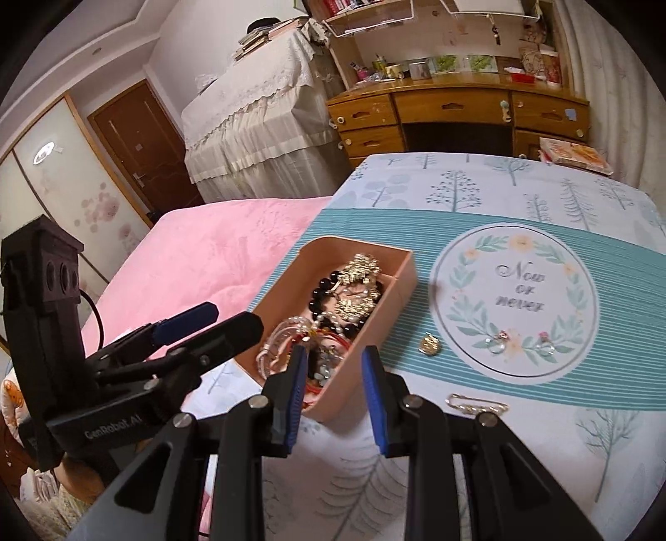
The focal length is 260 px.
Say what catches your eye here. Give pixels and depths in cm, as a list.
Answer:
- tree-print cloth [479,183]: 33.5 cm
- gold clip [479,404]: 16.7 cm
- gold pendant [430,344]: 21.5 cm

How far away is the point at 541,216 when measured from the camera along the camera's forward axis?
25.1 centimetres

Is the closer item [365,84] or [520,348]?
[520,348]

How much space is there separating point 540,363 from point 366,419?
0.538 ft

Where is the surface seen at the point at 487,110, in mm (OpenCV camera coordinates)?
(585, -676, 664)

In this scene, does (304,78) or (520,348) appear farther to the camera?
(304,78)

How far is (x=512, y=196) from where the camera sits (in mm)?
293

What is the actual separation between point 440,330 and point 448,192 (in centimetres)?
23.8

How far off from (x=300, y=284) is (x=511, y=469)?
28.0cm

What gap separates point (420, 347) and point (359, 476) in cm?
12.7

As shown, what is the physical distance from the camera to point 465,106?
706 millimetres

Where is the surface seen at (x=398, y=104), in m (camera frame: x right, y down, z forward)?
(0.273, -0.774, 0.852)

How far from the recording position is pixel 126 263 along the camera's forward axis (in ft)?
4.45

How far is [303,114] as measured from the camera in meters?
1.06

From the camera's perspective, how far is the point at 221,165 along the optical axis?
1586 mm

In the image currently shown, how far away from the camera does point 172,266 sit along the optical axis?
88.7 cm

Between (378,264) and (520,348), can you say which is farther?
(378,264)

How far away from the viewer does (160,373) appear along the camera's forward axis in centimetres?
8.6
